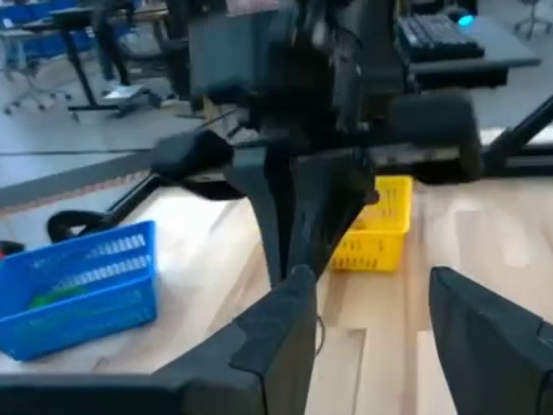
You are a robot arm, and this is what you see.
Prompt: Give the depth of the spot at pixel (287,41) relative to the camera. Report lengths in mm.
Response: Roughly 178 mm.

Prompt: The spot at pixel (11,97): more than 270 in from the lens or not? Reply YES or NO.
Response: NO.

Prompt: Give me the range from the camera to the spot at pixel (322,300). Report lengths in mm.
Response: Roughly 408 mm.

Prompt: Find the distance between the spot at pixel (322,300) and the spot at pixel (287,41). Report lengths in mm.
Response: Roughly 282 mm.

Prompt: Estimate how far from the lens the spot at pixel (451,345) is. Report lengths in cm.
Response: Roughly 8.5 cm.

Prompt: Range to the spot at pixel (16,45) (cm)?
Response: Roughly 492.7 cm.

